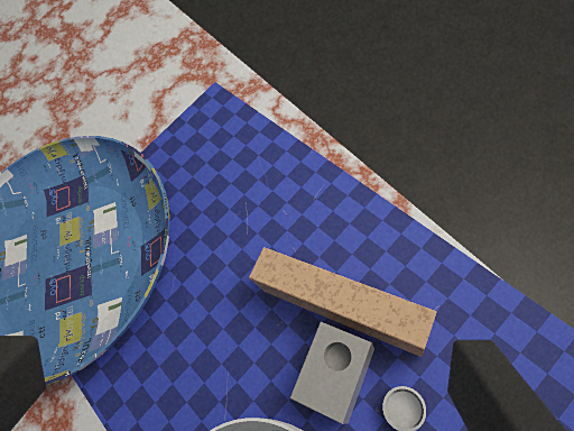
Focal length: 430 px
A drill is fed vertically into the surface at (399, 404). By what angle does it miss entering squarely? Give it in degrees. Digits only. 0
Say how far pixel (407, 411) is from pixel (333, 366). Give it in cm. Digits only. 6.4
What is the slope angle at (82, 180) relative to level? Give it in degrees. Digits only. 22
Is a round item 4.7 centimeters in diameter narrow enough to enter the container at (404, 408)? No
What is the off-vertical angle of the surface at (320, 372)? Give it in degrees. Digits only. 90
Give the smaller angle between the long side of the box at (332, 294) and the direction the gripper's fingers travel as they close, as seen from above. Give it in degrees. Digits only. 24
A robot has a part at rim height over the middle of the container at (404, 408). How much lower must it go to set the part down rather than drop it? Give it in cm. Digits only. 1.1
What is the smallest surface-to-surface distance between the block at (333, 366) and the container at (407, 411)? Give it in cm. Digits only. 2.0
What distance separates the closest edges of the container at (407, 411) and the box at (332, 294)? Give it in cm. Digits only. 2.6
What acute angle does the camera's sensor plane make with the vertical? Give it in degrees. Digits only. 62
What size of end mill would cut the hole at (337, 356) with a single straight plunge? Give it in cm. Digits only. 2.1
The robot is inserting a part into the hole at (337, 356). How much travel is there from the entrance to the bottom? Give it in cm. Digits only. 1.4
